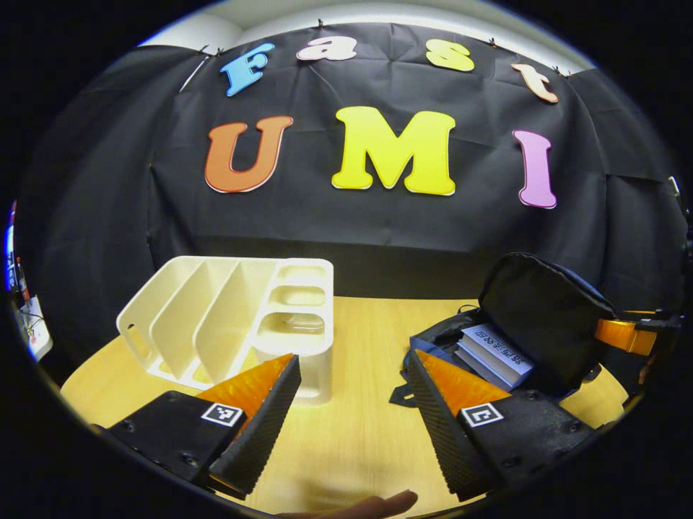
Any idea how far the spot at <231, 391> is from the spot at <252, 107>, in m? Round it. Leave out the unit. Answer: 0.86
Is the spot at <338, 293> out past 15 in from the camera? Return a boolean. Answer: True
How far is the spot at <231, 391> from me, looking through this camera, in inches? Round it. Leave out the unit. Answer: 3
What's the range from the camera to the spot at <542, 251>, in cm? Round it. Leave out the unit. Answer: 52
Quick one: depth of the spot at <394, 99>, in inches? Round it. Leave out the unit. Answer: 20
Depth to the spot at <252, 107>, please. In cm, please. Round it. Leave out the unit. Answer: 56
